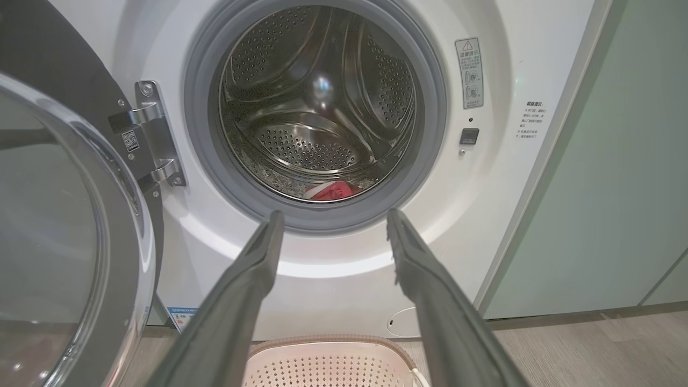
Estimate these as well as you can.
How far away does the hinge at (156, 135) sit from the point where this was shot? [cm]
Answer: 33.2
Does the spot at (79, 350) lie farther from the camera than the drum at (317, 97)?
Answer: no
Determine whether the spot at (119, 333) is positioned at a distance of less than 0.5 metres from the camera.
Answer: yes
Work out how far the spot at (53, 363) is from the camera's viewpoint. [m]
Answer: 0.205
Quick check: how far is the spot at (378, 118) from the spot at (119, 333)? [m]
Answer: 0.659
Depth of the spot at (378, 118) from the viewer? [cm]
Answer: 72.0
